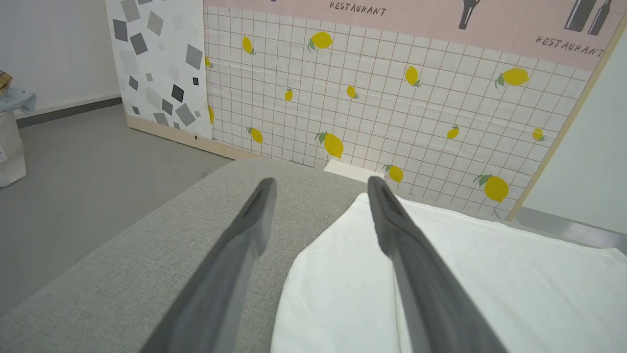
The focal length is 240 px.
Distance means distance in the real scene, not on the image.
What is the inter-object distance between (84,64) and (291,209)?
1796 mm

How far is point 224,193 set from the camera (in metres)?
0.36

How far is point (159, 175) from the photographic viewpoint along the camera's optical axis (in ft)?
3.40

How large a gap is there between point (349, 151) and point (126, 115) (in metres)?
1.25

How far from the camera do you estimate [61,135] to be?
4.040ft

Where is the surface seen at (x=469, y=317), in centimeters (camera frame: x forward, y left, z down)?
(5.8, -4.0, 3.8)

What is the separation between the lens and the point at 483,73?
27.90 inches

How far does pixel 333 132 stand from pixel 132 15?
100.0 centimetres

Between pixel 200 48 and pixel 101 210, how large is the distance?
0.71 metres

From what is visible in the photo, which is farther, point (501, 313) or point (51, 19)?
point (51, 19)

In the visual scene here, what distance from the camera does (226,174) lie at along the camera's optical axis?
1.381 feet

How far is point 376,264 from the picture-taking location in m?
0.27

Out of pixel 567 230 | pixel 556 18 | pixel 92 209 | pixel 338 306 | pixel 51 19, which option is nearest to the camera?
pixel 338 306

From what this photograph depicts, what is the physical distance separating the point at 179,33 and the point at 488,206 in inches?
54.31

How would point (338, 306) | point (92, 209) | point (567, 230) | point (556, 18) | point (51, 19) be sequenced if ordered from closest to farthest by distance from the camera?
point (338, 306) < point (556, 18) < point (92, 209) < point (567, 230) < point (51, 19)

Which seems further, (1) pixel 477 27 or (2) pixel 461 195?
(2) pixel 461 195

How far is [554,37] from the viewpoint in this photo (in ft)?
2.03

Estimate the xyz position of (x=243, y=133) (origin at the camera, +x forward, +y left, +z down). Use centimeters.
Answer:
(108.7, 30.8, -15.2)

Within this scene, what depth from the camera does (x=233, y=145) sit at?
1.14m

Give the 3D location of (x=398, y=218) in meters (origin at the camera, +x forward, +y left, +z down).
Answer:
(0.096, -0.035, 0.021)

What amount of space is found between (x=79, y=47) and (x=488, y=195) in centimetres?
217.4

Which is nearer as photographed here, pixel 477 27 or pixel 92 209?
pixel 477 27

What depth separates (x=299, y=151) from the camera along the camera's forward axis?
1031mm
